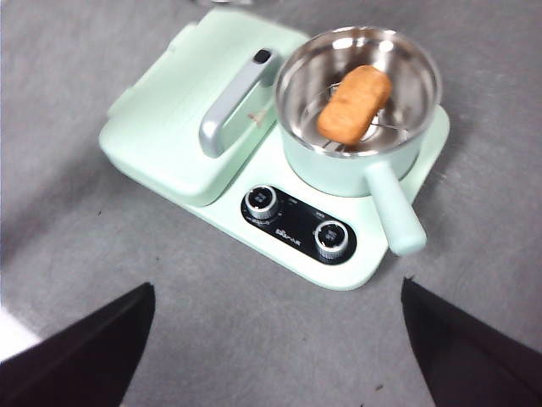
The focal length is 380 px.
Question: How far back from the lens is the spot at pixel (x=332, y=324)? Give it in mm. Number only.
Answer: 413

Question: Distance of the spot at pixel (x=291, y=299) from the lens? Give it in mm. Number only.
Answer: 430

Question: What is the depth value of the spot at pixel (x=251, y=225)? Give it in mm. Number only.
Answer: 413

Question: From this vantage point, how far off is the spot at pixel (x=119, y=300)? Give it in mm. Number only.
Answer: 108

